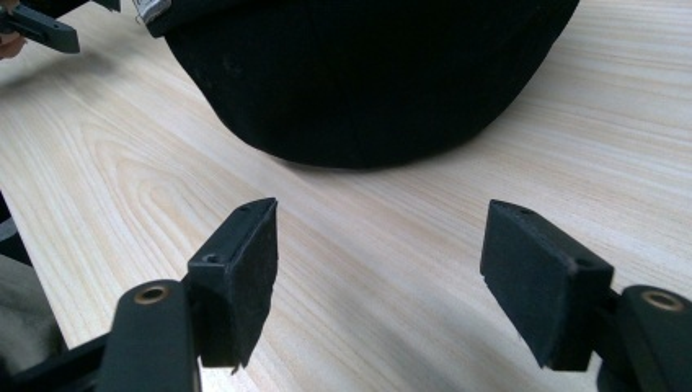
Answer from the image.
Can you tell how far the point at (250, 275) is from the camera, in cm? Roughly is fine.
The point at (250, 275) sits about 8cm away.

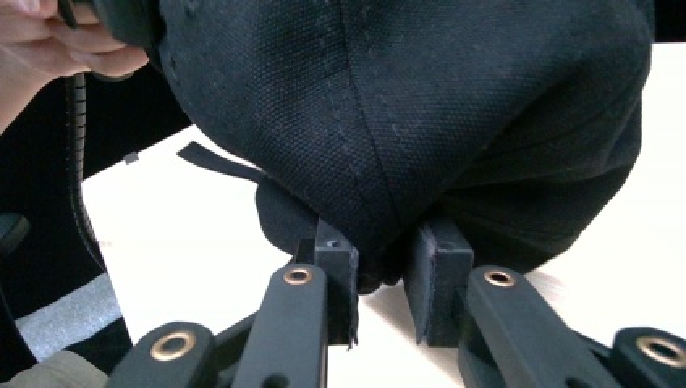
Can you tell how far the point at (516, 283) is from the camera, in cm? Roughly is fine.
The point at (516, 283) sits about 7cm away.

